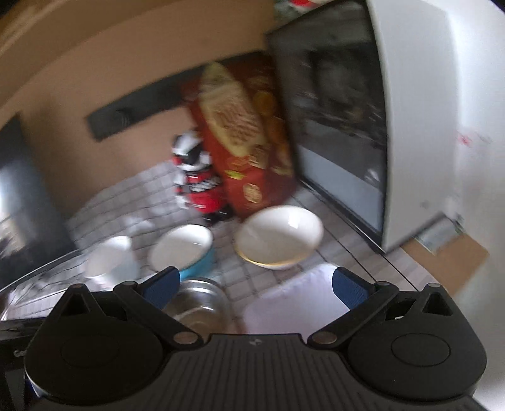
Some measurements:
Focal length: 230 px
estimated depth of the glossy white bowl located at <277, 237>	44.1cm.
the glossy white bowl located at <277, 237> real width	14.7cm.
